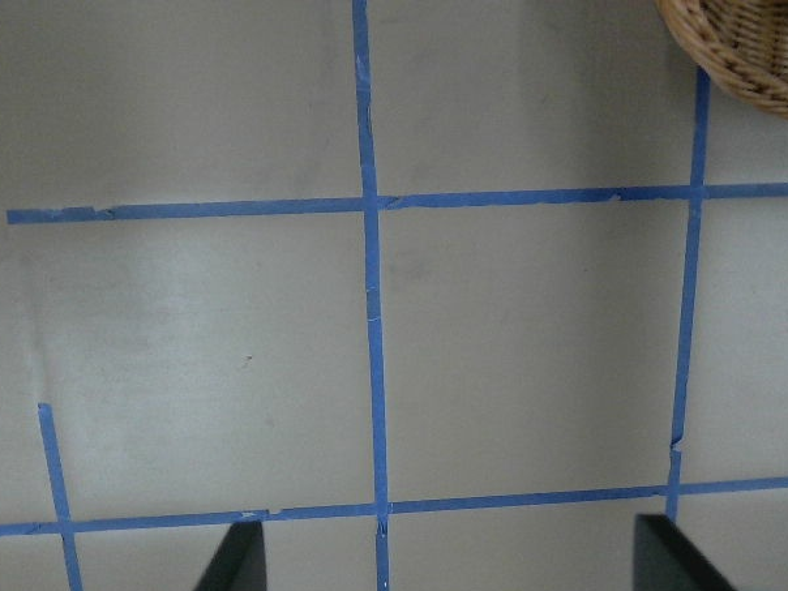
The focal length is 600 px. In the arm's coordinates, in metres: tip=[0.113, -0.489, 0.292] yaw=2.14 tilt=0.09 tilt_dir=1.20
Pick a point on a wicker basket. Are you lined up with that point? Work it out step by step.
Wicker basket: at (753, 46)
Spot straight below the gripper: (397, 328)
Error right in the picture ≈ 0.243 m
Error up in the picture ≈ 0.192 m
Picture right, in the arm's axes = (cos(yaw), sin(yaw)) = (cos(2.14), sin(2.14)) = (-0.539, 0.842)
Picture up, in the arm's axes = (-sin(yaw), cos(yaw)) = (-0.842, -0.539)
Move = error right × picture right + error up × picture up = 0.243 × (-0.539, 0.842) + 0.192 × (-0.842, -0.539) = (-0.293, 0.101) m
Target = tip + move = (0.113, -0.489) + (-0.293, 0.101) = (-0.180, -0.388) m
Length of the move = √((-0.293)² + 0.101²) = 0.310 m
Lined up (within 0.02 m)? 0.310 ≥ 0.02, so no
